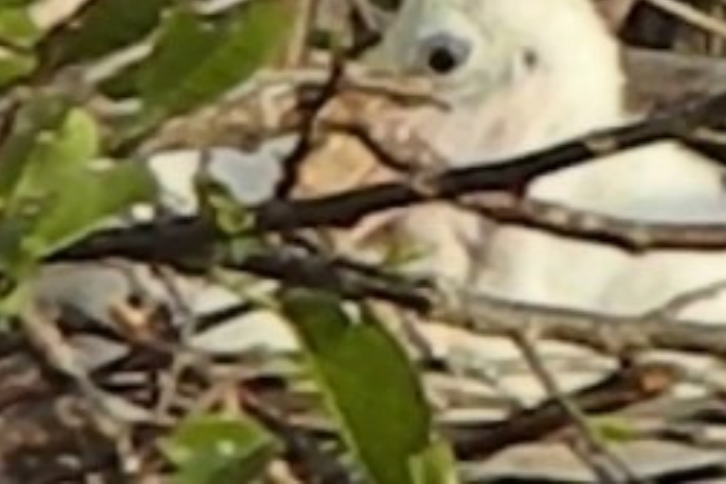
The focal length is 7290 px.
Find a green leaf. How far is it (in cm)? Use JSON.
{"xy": [208, 59], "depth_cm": 213.8}
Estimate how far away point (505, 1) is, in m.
3.12
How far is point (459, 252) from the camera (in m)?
2.94
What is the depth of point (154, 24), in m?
2.16
